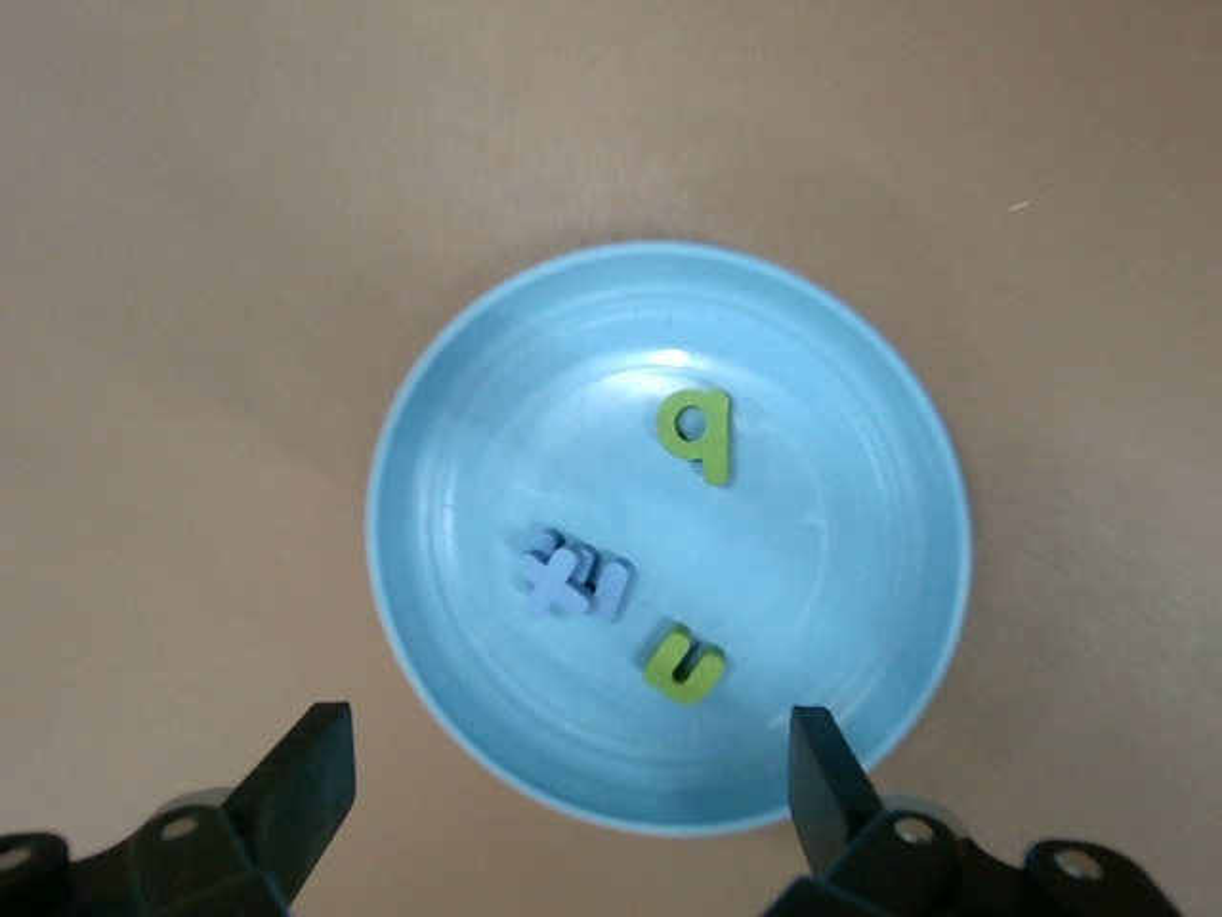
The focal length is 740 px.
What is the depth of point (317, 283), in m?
0.278
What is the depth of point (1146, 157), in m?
0.222
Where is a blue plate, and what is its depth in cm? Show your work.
Position in the image: (821, 568)
Edges: (367, 538), (969, 538)
Span in pixels = 969 - 367 = 602 px
True span ≈ 19.8 cm
Depth = focal length * true span / span in pixels = 740 * 19.8 / 602 = 24.3 cm
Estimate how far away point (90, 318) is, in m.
0.298
